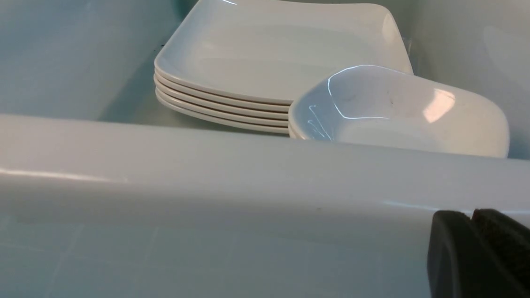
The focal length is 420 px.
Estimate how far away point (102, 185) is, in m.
0.122
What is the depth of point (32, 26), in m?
0.295
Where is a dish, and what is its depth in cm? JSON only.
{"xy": [376, 106], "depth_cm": 29.7}
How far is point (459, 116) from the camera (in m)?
0.286
